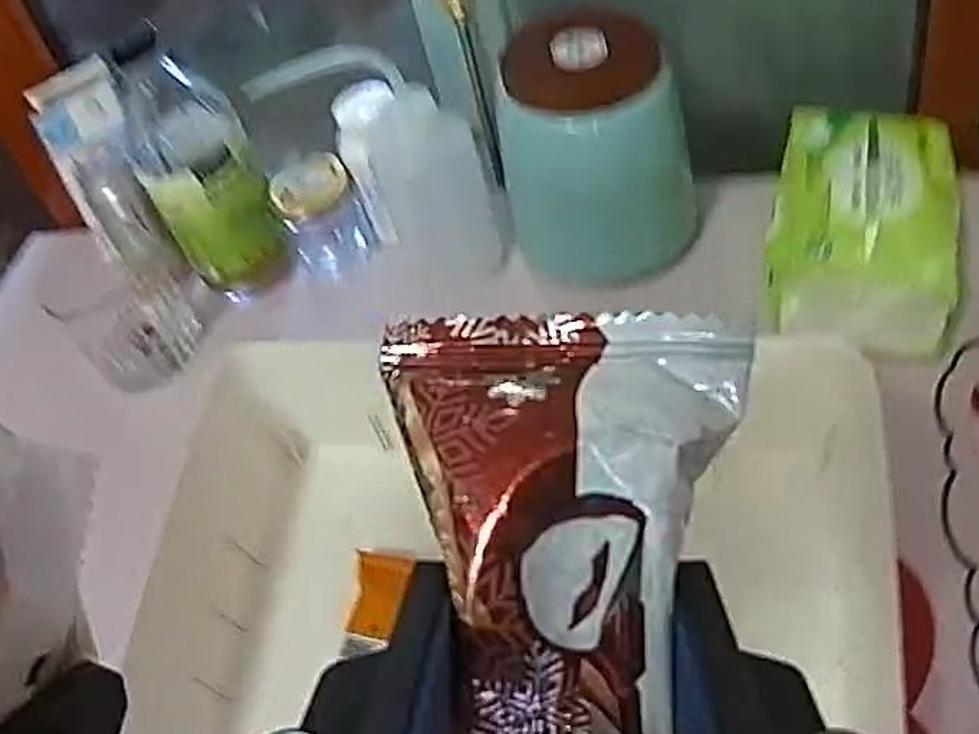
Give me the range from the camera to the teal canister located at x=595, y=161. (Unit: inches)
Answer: 17.6 inches
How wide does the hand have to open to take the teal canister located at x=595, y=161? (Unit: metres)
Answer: 0.101 metres
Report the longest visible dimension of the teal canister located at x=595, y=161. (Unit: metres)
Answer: 0.160 metres
